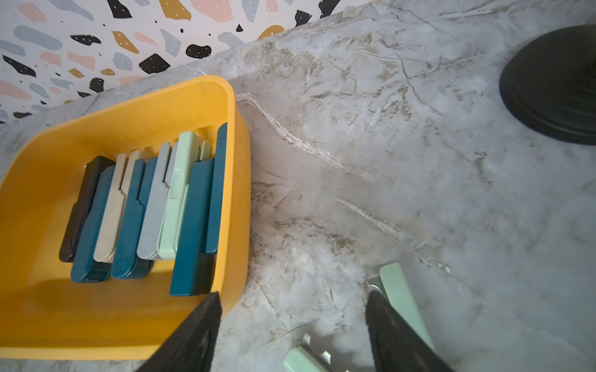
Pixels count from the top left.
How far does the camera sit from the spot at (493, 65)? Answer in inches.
About 8.7 inches from the camera.
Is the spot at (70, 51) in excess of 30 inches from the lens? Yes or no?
no
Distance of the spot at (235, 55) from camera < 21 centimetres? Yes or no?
no
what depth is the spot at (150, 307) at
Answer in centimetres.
I'd say 22.4 centimetres.
